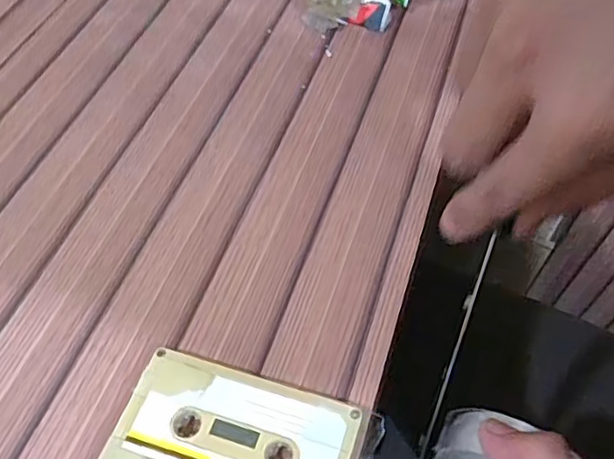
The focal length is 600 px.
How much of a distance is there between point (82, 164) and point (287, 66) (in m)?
0.148

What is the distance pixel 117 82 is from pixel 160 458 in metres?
0.254

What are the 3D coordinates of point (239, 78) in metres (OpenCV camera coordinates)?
(-0.046, -0.102, 0.407)

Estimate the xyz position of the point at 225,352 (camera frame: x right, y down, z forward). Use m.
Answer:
(-0.039, 0.059, 0.294)

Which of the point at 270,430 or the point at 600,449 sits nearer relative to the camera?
the point at 270,430

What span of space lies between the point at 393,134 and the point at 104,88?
7.60 inches

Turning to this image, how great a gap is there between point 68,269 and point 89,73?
0.513ft

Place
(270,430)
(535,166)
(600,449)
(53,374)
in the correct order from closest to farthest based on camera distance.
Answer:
(535,166) < (270,430) < (53,374) < (600,449)

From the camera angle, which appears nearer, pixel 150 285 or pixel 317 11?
pixel 150 285

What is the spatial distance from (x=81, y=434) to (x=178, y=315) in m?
0.068

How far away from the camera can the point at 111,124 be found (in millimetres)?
382

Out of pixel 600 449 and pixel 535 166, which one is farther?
pixel 600 449

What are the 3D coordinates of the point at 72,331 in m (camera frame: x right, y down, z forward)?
(-0.115, 0.050, 0.301)

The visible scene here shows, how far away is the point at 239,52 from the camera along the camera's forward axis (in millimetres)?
422

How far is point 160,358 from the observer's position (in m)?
0.282

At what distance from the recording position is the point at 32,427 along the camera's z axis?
0.275 metres

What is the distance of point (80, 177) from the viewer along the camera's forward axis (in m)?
0.359

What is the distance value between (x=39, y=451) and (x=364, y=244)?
0.181 m

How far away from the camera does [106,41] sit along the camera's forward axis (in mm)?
425

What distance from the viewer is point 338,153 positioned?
366 mm

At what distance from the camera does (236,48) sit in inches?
16.68

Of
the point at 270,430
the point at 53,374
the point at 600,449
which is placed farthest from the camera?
the point at 600,449

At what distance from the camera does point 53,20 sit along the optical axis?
0.438m
